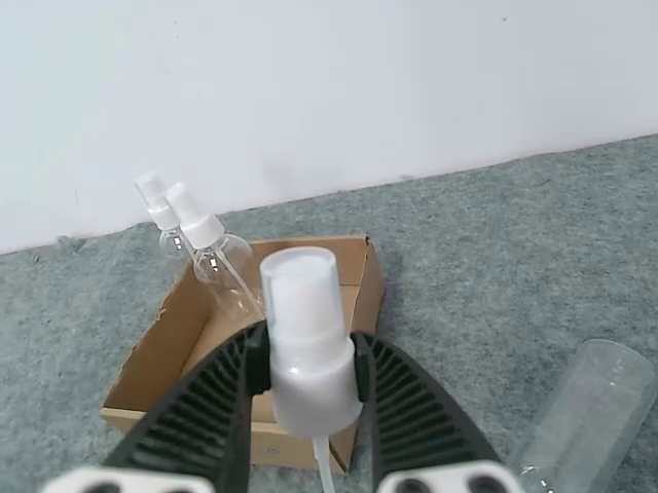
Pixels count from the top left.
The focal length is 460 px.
### How far does the camera sit from the point at 28,447? No need to be exact. Tell me briefly.
The point at 28,447 lies at roughly 446 mm from the camera.

### Between the point at 644,415 and the point at 547,161, how much farther out is the latter? No need to be exact. Tell me briefly.
The point at 547,161 sits deeper in the scene than the point at 644,415, by 266 mm.

### camera to the white wall at pixel 411,81 distance pls
No need to be exact. Tell me briefly.
The white wall at pixel 411,81 is at a depth of 521 mm.

